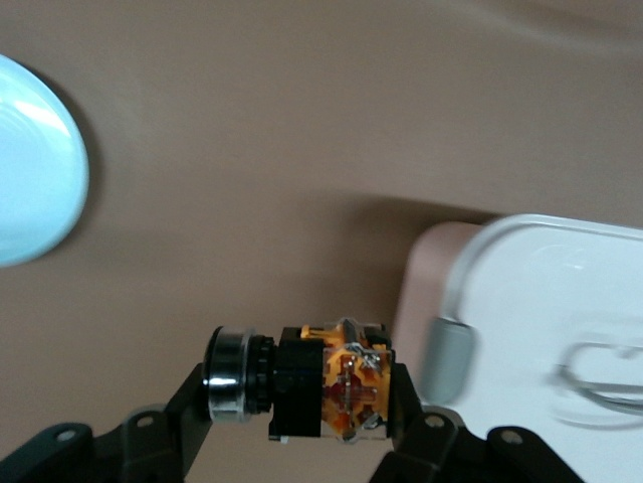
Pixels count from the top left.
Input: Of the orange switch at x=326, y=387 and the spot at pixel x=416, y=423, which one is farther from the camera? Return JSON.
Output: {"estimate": "orange switch at x=326, y=387"}
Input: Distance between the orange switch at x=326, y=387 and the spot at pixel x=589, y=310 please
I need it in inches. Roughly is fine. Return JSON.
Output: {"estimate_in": 10}
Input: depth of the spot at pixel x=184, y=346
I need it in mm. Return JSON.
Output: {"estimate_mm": 411}
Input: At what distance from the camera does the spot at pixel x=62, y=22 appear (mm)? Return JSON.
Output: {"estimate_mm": 336}
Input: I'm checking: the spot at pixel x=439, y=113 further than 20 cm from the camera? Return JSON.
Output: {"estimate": true}
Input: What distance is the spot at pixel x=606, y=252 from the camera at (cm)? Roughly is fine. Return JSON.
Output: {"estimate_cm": 29}
